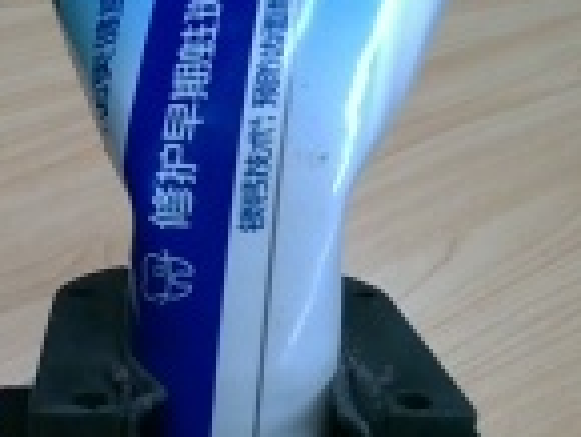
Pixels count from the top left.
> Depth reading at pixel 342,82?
about 8.2 centimeters
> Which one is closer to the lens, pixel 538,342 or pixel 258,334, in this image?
pixel 258,334
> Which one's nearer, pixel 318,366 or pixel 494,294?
pixel 318,366
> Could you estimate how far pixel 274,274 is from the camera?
about 8.2 centimeters
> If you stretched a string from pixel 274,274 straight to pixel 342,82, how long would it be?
about 1.8 centimeters
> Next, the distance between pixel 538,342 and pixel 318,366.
about 31.8 centimeters
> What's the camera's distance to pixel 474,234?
about 41.4 centimeters
